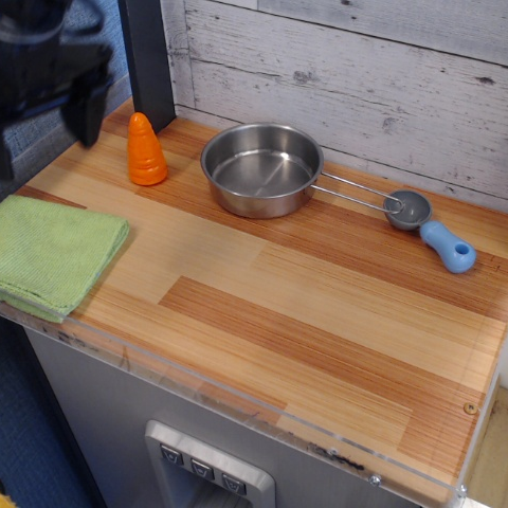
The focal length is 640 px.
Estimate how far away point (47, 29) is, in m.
0.314
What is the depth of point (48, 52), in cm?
33.3
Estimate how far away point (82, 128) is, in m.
0.406
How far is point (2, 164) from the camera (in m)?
0.371
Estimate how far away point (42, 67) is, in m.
0.339
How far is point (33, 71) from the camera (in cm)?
33.6
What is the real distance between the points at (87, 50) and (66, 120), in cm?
6.2
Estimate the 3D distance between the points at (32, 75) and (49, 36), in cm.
3.3
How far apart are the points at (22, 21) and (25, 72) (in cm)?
3.4
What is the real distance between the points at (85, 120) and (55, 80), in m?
0.044
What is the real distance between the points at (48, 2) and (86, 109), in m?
0.086
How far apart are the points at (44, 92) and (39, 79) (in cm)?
0.9
